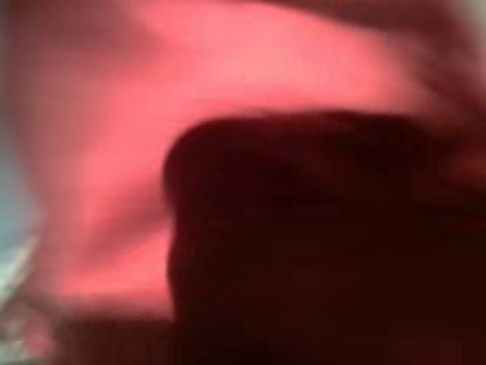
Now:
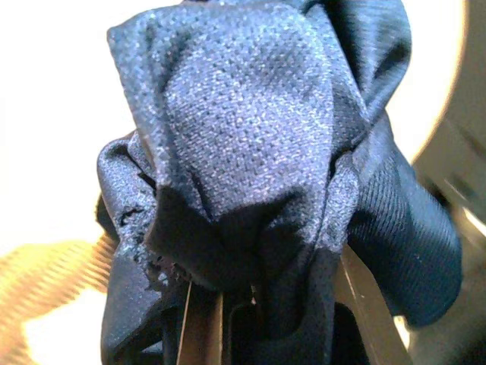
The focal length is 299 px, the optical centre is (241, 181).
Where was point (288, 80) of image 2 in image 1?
out of view
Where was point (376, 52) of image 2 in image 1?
out of view
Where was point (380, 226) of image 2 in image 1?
out of view
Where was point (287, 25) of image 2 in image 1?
out of view
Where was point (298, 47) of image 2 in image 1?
out of view
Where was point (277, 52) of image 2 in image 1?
out of view
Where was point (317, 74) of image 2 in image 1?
out of view
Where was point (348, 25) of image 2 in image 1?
out of view
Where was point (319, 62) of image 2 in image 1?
out of view
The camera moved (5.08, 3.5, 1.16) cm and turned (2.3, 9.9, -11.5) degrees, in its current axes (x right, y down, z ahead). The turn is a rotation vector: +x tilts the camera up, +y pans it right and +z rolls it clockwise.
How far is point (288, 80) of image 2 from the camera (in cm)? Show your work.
Same point in image 1: out of view, so can't triangulate
Depth ≈ 7.2 cm
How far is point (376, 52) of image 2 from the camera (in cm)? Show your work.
Same point in image 1: out of view, so can't triangulate
Depth ≈ 8.8 cm
